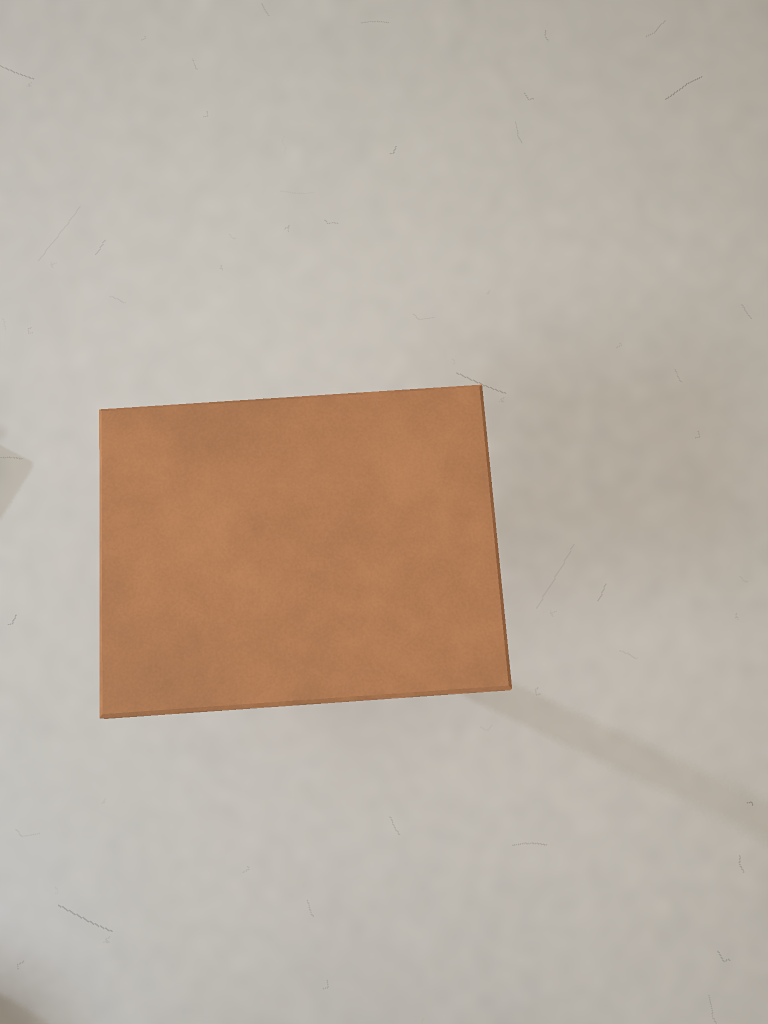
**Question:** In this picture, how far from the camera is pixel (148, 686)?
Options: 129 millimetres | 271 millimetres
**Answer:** 271 millimetres

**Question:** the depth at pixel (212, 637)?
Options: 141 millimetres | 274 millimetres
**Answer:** 274 millimetres

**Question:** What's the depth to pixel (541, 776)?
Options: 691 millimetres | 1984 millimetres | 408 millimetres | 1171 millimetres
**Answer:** 408 millimetres

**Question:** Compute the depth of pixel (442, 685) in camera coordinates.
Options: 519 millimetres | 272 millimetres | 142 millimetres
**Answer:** 272 millimetres

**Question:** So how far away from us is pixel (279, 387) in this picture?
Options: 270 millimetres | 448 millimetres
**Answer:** 448 millimetres

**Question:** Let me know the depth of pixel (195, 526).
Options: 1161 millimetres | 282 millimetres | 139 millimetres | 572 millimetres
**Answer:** 282 millimetres

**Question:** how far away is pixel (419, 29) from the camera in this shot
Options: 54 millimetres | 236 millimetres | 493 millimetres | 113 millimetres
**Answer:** 493 millimetres

